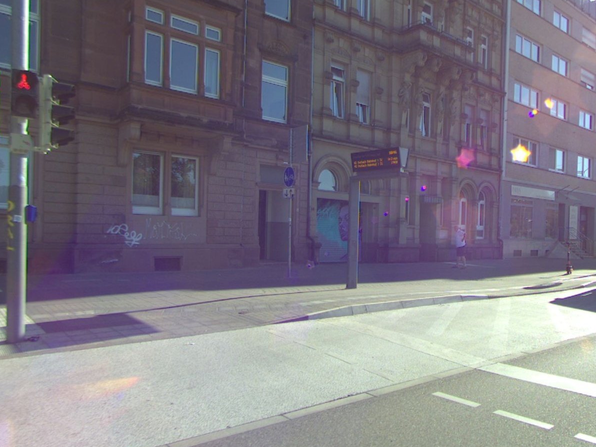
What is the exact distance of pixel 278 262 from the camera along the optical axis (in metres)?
18.1

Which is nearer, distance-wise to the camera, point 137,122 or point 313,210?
point 137,122

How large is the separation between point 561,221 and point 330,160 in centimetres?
2051

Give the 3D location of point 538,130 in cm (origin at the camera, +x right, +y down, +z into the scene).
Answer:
(1476, -549, 2936)

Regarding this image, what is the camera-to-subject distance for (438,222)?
75.8 feet

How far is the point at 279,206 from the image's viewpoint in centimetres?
1962

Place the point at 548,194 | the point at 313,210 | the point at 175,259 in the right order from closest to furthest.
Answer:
the point at 175,259 < the point at 313,210 < the point at 548,194

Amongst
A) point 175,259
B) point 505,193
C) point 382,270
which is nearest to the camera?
point 175,259

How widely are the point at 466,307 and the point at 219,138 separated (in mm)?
9253

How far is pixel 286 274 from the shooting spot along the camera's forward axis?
1519 cm

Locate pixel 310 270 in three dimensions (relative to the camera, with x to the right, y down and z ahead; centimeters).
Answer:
(43, 151, 1657)

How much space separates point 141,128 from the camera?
14974mm

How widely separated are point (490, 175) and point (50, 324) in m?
23.9

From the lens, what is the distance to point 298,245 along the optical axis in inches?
734

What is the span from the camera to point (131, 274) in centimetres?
1398

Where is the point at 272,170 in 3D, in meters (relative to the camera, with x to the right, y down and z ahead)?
(-0.88, -1.86, 18.30)

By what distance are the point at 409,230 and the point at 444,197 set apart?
129 inches

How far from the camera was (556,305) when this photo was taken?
10.4 m

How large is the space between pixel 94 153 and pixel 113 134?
738 mm

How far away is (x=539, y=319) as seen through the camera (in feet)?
28.8

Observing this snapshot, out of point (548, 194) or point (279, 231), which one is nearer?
point (279, 231)

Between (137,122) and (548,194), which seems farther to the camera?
(548,194)

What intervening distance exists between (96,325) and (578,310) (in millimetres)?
9034
